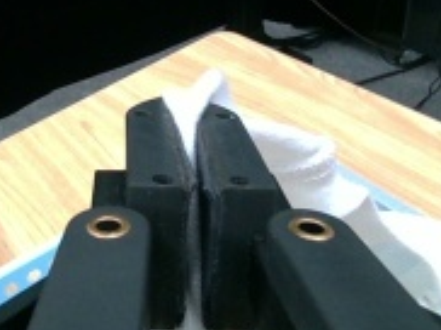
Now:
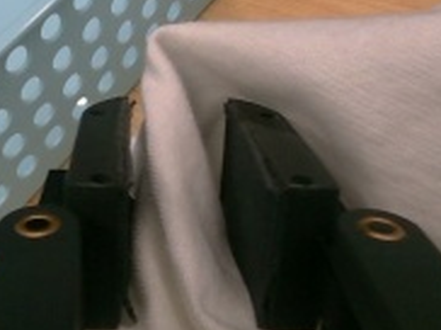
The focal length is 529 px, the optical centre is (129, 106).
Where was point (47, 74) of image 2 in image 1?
out of view
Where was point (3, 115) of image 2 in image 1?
out of view
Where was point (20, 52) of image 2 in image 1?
out of view
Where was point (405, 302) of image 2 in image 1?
on the gripper
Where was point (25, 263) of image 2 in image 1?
on the gripper
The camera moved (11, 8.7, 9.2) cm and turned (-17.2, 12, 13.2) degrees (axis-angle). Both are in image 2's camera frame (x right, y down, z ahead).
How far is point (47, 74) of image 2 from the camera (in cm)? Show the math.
Same point in image 1: out of view, so can't triangulate
Depth by eye: about 17.1 cm
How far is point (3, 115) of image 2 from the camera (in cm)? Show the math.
Same point in image 1: out of view, so can't triangulate
Depth by eye: about 16.3 cm
